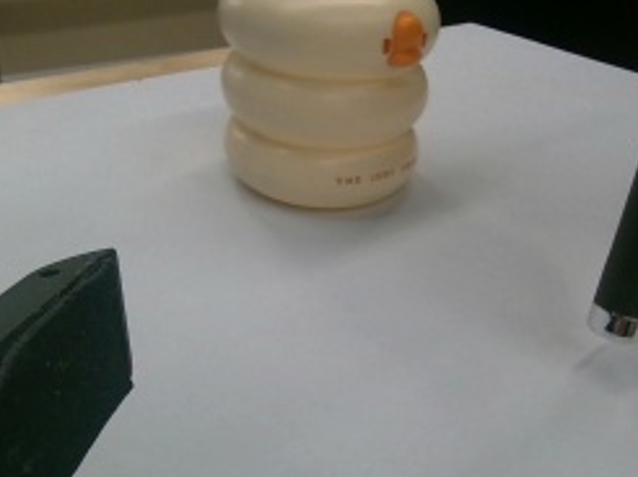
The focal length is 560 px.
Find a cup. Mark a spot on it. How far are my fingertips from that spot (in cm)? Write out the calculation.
Where the fingertips would meet: pixel (396, 291), depth ≈ 11.2 cm
Cup: pixel (328, 24), depth ≈ 22.5 cm
Ahead = object depth − fingertip depth = 22.5 − 11.2 = 11.3 cm
Right of the fingertips ≈ -1.7 cm
Down from the fingertips ≈ -10.0 cm
Straight-line distance = √(ahead² + right² + down²) = √(11.3² + (-1.7)² + (-10.0)²) = 15.2 cm
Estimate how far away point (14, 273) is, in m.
0.22
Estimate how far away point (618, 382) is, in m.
0.20
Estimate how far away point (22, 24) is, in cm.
131.2
